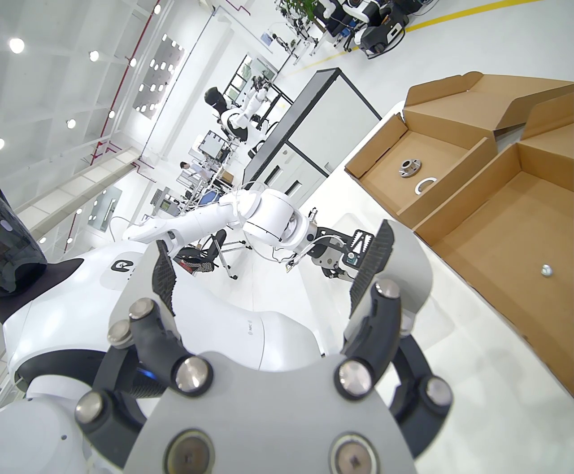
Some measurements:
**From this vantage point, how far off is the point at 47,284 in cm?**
36.2

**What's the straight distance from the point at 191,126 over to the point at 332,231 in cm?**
630.6

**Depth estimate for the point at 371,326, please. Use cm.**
6.5

